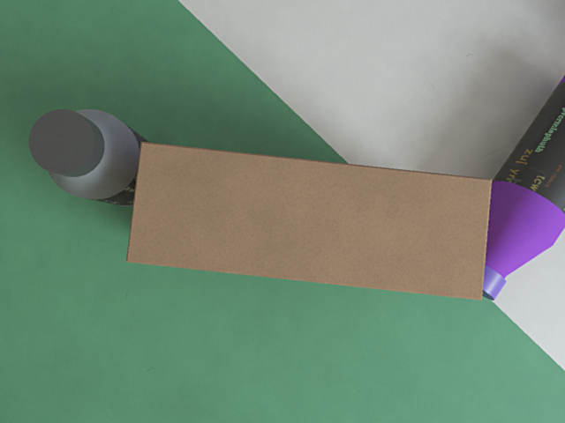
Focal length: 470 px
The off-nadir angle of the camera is 3 deg.
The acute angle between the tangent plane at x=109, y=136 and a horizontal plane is 62 deg.
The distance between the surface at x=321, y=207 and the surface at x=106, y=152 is 10.9 centimetres.
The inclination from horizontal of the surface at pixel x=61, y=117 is 0 deg.
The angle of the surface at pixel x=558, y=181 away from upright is 86 deg.
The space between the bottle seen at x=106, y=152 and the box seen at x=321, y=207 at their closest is 1.2 centimetres.
